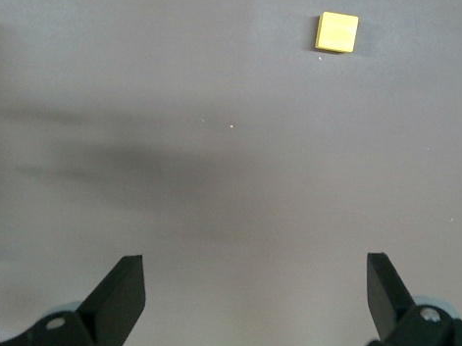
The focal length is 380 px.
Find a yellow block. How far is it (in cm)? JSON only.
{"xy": [335, 27], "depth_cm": 52.9}
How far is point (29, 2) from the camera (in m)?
0.566
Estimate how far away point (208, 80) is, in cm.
58.5
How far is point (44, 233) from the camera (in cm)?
62.5
